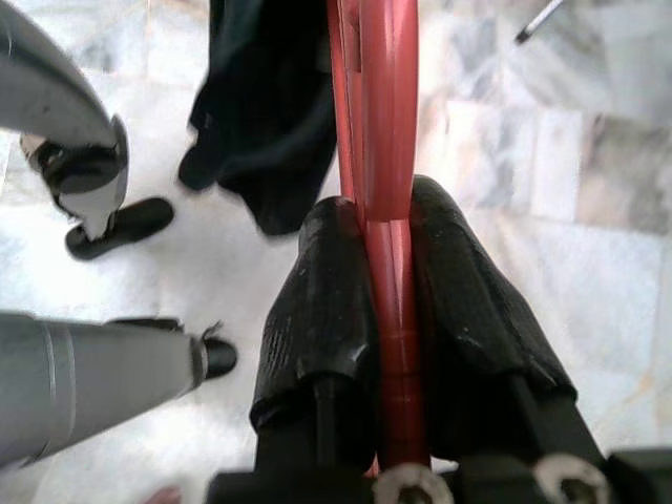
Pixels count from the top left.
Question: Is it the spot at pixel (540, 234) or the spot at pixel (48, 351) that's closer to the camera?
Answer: the spot at pixel (48, 351)

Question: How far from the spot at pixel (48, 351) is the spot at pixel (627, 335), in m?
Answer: around 1.031 m

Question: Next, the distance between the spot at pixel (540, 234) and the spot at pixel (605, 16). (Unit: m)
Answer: around 0.712 m

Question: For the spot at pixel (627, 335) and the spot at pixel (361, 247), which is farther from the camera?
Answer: the spot at pixel (627, 335)

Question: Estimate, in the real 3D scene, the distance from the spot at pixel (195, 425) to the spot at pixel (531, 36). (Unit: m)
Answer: around 1.189 m

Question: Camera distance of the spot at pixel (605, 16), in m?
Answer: around 1.171 m

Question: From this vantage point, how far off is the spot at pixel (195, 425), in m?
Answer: around 0.718 m

